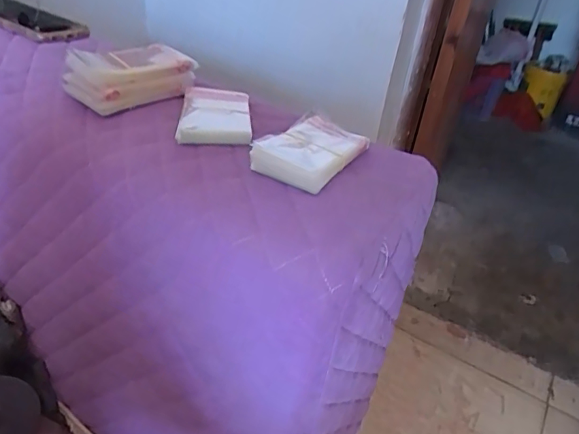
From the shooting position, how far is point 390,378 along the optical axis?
116.5 centimetres

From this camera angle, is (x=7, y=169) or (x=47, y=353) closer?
(x=7, y=169)

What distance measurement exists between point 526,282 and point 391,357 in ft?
1.80

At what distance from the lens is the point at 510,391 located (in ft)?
3.84

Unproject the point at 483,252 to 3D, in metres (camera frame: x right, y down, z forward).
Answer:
(0.607, 0.110, 1.535)

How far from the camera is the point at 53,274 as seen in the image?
1.592 ft

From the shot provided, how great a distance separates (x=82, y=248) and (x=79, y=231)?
1.6 centimetres

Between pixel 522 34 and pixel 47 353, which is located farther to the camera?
pixel 522 34

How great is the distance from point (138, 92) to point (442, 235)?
1.29m

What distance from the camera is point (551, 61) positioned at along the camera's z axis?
82.37 inches

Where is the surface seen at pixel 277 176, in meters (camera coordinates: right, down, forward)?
(-0.009, -0.032, 0.392)

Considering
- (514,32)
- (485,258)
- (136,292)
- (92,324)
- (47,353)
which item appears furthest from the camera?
(514,32)

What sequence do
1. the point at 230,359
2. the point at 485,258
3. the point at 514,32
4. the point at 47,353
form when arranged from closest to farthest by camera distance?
the point at 230,359 → the point at 47,353 → the point at 485,258 → the point at 514,32

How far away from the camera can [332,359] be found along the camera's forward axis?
0.36 metres

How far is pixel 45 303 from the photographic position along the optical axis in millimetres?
511

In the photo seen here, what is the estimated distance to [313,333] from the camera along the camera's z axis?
1.143 feet

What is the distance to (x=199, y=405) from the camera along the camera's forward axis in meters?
0.42

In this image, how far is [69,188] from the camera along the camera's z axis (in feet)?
1.46

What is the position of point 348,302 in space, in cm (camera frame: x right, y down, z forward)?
(4.1, 5.8, 33.6)

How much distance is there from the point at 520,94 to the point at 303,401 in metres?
2.34

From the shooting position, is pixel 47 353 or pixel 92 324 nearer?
pixel 92 324

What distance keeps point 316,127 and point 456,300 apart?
1.10 m

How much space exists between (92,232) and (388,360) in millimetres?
945
